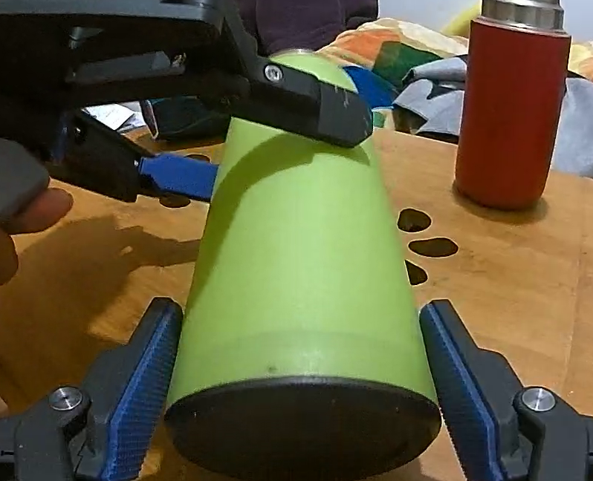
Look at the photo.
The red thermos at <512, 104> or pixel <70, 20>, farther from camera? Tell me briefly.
The red thermos at <512, 104> is more distant.
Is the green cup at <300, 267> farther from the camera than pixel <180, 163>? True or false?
False.
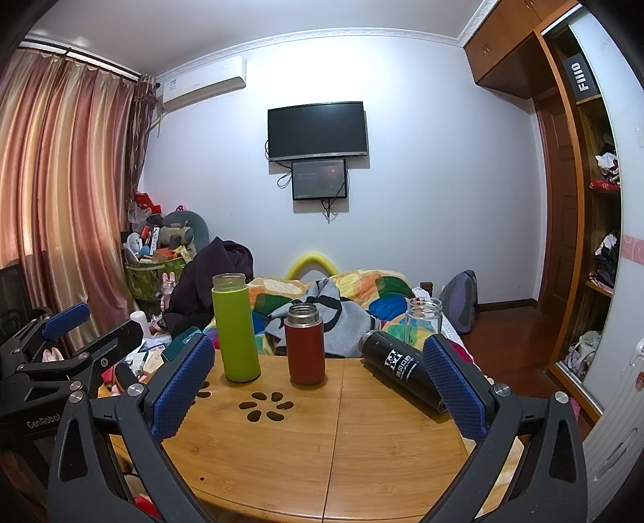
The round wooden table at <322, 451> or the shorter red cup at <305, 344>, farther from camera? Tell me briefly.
The shorter red cup is more distant.
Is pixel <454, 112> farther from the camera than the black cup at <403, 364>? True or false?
True.
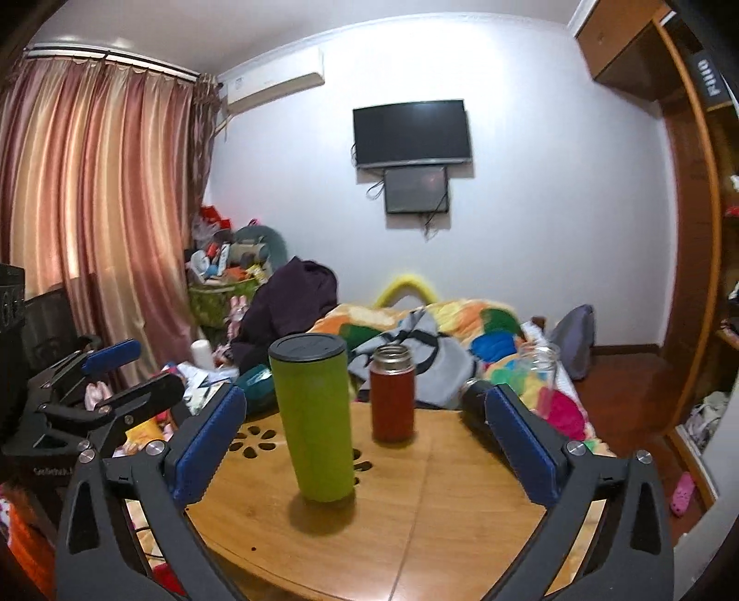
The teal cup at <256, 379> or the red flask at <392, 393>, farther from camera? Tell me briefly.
The teal cup is more distant.
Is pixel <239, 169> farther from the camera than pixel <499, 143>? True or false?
True.
